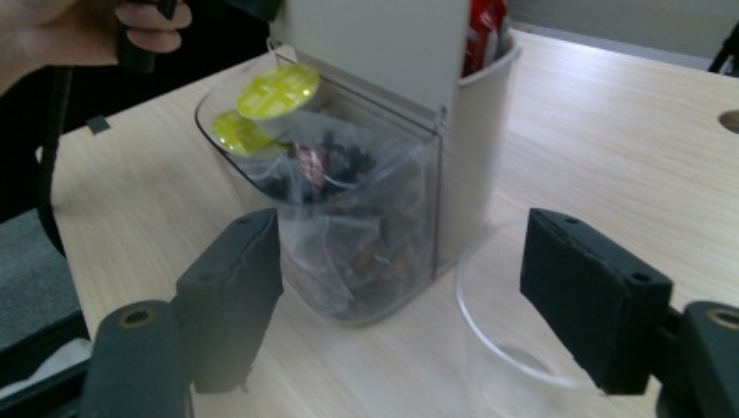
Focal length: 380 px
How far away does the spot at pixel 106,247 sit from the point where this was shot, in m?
0.314 m
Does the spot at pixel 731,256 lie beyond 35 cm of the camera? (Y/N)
N
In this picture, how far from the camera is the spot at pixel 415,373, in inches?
8.5 in
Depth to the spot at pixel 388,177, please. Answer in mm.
177 mm
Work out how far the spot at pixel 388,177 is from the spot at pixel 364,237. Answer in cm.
3.3 cm
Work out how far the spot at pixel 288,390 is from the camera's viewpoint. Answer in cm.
21.3 cm
